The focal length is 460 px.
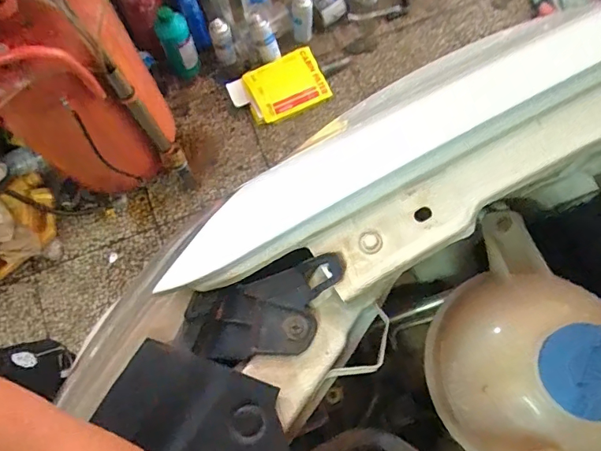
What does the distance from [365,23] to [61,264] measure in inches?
49.38

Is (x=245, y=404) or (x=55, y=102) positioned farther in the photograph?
(x=55, y=102)

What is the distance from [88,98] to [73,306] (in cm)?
64.1

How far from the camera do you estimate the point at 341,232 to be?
1.172 feet

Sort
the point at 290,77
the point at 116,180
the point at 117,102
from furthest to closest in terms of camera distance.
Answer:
the point at 290,77 > the point at 116,180 > the point at 117,102

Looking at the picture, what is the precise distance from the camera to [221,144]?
149.5 centimetres

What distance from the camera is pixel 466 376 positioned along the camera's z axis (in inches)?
13.82

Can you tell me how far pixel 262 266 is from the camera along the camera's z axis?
1.168ft

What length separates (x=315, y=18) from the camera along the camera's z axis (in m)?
1.531

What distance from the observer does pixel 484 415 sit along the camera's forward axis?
1.127 ft

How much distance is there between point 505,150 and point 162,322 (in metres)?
0.298

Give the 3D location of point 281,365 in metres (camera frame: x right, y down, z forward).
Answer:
(-0.014, 0.105, 0.344)

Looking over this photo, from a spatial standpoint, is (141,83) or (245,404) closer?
(245,404)

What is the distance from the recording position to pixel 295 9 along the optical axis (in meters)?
1.502

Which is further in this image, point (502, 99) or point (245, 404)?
point (502, 99)

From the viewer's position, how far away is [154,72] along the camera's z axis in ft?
5.183

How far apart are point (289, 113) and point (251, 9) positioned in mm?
412

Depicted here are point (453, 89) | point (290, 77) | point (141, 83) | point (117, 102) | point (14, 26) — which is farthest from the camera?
point (290, 77)

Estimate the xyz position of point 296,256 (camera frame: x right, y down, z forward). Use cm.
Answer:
(-0.3, 2.4, 35.7)

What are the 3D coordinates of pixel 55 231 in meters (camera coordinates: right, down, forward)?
(-0.727, 0.018, 1.366)

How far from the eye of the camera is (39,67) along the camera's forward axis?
0.891 m

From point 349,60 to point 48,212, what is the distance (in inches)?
41.84

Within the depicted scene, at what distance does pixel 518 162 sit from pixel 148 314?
310mm
